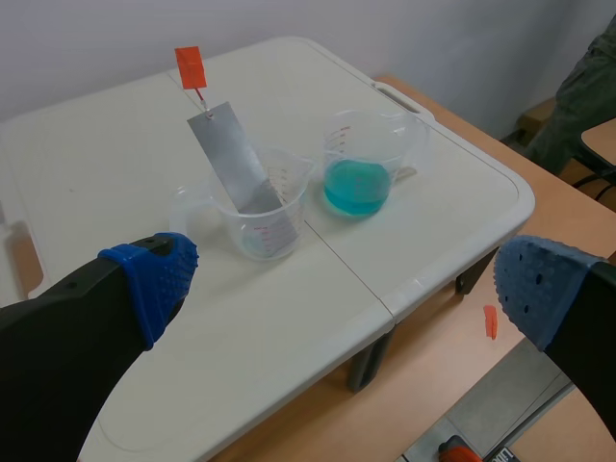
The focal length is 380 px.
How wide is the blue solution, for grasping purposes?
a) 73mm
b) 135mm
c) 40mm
a) 73mm
